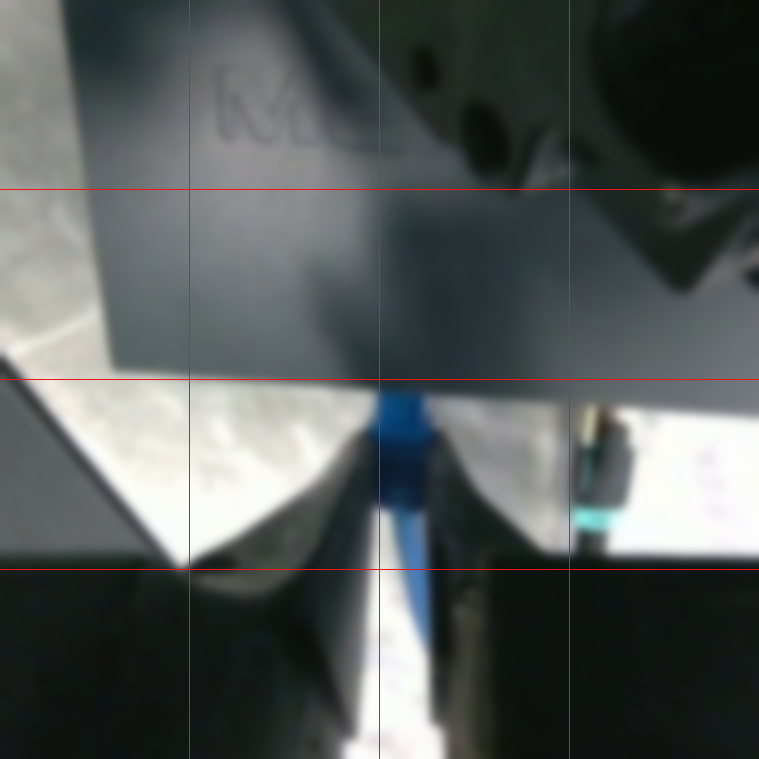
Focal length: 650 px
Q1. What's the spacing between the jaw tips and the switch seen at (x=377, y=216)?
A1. 5.7 centimeters

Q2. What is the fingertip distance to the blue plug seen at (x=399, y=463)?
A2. 1.2 centimeters

